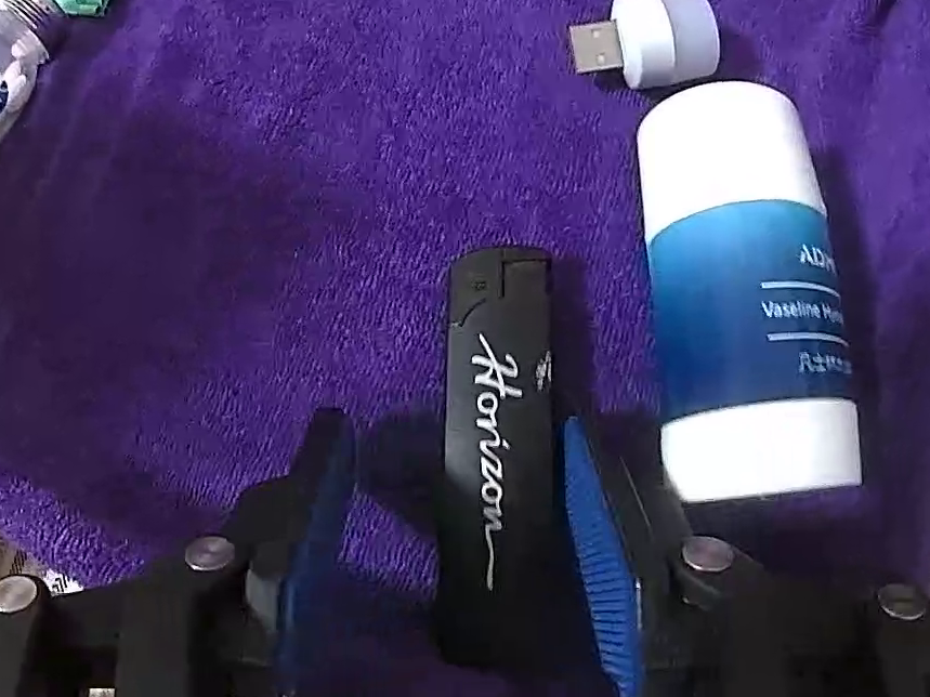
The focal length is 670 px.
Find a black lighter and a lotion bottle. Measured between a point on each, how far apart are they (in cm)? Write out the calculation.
Black lighter: pixel (495, 454), depth ≈ 11.5 cm
Lotion bottle: pixel (749, 291), depth ≈ 9.8 cm
Difference in the image plane ≈ 4.9 cm
Depth difference = 11.5 - 9.8 = 1.7 cm
Straight-line distance = √(difference in the image plane² + depth difference²) = √(4.9² + 1.7²) = 5.2 cm
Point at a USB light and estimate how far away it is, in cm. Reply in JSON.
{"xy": [652, 37], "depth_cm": 13.9}
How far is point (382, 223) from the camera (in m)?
0.148
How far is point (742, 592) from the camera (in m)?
0.067
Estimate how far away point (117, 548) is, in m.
0.096
